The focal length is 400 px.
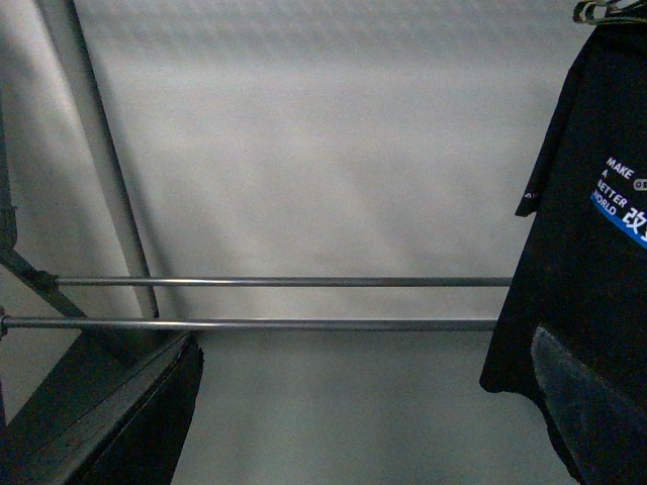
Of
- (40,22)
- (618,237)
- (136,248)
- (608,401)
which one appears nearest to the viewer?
(608,401)

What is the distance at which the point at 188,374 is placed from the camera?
0.090m

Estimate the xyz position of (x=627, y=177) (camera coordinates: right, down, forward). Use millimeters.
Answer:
(453, -105, 595)

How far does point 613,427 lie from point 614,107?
2.310ft

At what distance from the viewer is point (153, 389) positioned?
0.077m

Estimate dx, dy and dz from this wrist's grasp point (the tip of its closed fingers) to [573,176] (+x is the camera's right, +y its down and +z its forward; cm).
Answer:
(42.0, -14.4, 58.3)

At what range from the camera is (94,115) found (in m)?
1.197

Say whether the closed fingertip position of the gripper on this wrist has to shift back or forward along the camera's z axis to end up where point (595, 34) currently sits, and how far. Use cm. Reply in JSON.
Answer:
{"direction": "forward", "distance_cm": 50.5}

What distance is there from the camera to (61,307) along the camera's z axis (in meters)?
1.187

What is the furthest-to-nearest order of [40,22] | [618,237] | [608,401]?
[40,22] > [618,237] > [608,401]

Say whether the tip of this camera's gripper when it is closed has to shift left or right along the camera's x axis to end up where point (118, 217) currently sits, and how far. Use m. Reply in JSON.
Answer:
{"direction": "left", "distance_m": 0.697}

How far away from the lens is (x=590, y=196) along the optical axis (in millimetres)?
667

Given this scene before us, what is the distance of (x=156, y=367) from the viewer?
0.082 meters

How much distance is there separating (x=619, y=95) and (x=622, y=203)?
6.37 inches

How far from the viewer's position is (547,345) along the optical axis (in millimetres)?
93

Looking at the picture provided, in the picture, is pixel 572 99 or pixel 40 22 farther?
pixel 40 22

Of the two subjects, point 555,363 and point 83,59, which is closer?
point 555,363

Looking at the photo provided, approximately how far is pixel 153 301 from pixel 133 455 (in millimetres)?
1660

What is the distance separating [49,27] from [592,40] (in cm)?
121.9

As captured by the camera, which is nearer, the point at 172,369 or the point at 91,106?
the point at 172,369

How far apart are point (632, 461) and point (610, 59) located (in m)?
0.723

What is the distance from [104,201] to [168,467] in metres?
1.389

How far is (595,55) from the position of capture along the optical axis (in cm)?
61.4

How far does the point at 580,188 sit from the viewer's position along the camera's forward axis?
68.1 centimetres

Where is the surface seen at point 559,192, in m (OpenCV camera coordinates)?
(0.418, -0.098, 0.708)

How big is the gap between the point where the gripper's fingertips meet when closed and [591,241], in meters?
0.727

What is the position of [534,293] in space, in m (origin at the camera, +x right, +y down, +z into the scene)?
(0.422, 0.093, 0.803)
